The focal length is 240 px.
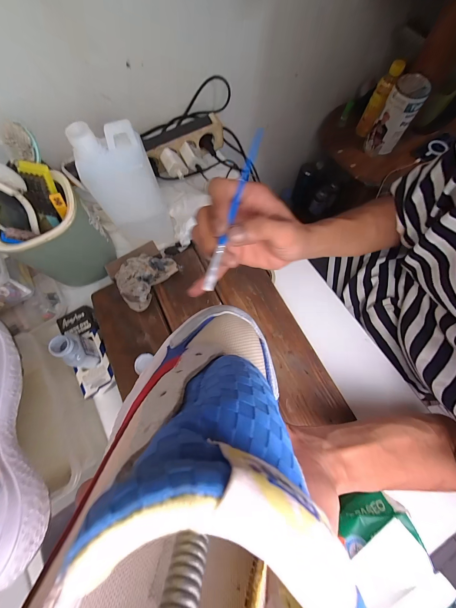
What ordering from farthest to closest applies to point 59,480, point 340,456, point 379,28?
point 379,28 → point 59,480 → point 340,456

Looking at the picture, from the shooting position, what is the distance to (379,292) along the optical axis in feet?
1.46

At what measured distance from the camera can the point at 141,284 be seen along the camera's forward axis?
377 millimetres

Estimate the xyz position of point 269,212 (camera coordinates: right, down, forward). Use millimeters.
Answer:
(41, -89, 238)

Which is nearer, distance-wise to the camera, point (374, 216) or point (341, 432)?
point (341, 432)

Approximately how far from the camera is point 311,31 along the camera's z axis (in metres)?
0.63

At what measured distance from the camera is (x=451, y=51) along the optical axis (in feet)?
1.82

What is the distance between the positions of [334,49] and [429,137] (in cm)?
40.4

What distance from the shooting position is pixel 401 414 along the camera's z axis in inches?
14.32

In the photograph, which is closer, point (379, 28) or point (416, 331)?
point (416, 331)

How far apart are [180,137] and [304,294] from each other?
0.40 metres

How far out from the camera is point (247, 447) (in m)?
0.07

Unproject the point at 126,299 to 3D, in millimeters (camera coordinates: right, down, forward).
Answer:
(-160, -8, 383)

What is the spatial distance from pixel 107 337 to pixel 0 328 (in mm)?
126

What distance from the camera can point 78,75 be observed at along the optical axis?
449 mm

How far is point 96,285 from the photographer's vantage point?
1.521 ft

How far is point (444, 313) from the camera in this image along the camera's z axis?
32.7cm

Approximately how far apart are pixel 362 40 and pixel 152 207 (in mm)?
827

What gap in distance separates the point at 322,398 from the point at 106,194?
42.4 cm

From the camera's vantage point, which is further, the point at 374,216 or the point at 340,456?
the point at 374,216

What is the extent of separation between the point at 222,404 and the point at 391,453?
255 mm

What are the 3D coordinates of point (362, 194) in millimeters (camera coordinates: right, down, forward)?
(592, -481, 1073)

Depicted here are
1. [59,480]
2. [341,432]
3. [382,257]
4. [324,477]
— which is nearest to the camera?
[324,477]
